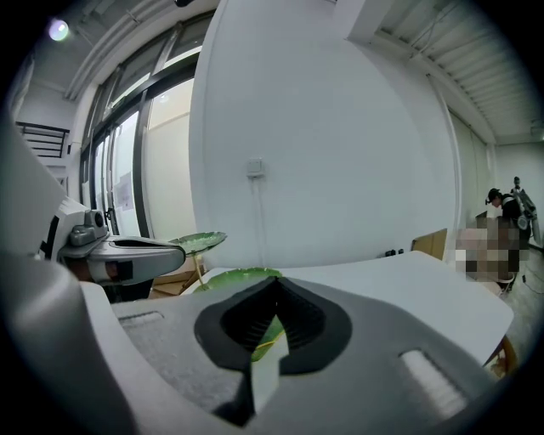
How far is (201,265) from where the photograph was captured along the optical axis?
64.3 cm

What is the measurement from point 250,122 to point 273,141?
0.163 metres

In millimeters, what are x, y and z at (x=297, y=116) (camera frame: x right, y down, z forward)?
(117, -505, 569)

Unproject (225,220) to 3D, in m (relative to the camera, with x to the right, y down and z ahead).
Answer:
(-0.260, 0.036, 0.657)

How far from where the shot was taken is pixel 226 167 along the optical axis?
2.032 feet

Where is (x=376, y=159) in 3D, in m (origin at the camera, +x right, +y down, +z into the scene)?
(0.577, -0.310, 0.583)

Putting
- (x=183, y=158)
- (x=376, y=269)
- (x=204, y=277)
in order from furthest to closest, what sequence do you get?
(x=183, y=158), (x=204, y=277), (x=376, y=269)

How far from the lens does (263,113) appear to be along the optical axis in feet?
1.874

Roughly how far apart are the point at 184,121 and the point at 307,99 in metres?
1.066

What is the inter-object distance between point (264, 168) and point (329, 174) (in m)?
0.329

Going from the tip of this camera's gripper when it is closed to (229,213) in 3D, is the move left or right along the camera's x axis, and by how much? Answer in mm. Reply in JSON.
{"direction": "left", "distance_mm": 227}

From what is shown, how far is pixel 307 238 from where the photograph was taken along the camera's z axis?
658 mm

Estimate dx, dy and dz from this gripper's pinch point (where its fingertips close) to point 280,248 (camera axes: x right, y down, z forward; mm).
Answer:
(42, 134, 566)

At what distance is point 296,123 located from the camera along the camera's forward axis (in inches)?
22.67

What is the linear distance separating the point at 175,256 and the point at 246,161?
0.586 m

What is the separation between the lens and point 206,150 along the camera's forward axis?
0.603 metres

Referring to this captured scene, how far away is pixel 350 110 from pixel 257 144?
57.1 centimetres

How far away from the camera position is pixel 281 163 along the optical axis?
2.011 feet

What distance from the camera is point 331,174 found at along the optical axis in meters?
0.607

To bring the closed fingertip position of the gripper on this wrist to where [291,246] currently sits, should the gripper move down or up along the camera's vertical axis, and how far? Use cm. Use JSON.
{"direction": "down", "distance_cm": 12.4}

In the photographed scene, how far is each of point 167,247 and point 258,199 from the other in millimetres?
533

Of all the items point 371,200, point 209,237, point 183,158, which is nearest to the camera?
point 209,237

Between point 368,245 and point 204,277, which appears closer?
point 204,277

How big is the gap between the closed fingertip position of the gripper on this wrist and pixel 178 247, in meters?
0.115

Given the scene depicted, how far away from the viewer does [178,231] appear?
1.017 metres

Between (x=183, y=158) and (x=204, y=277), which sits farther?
(x=183, y=158)

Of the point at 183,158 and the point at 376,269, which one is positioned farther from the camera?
the point at 183,158
